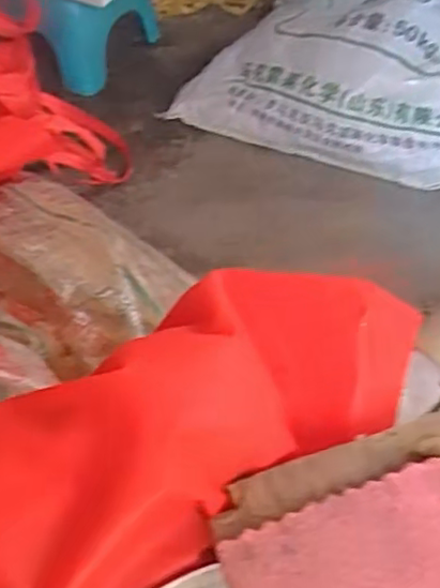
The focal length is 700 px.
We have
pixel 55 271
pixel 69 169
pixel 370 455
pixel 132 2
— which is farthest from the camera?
pixel 132 2

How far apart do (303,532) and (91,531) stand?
110 mm

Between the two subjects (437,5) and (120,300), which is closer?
(120,300)

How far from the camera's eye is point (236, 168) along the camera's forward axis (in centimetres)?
106.1

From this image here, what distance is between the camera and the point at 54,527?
352 millimetres

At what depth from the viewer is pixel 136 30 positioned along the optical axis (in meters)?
1.243

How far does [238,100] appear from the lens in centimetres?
107.2

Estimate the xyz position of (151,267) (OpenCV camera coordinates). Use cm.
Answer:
(-7.6, -3.0, 78.2)

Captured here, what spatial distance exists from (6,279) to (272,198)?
48.8 centimetres

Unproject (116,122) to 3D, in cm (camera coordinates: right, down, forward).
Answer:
(-16.4, -27.1, 110.6)

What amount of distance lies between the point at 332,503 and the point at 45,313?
364mm

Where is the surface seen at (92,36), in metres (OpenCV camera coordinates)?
(-0.210, -0.423, 1.149)

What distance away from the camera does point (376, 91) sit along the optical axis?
100.2 cm

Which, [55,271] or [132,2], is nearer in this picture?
[55,271]

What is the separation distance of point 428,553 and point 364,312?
14.4cm

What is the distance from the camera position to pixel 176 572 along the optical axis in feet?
1.270

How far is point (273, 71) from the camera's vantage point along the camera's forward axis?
1.079 m

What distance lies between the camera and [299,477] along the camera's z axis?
405 mm

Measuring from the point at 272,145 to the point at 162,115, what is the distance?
0.609 ft

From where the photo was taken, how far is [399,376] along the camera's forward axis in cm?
45.8

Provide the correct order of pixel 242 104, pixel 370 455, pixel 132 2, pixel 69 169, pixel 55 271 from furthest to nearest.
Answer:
pixel 132 2, pixel 242 104, pixel 69 169, pixel 55 271, pixel 370 455

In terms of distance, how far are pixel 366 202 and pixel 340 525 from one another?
734 mm

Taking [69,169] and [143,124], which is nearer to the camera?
[69,169]
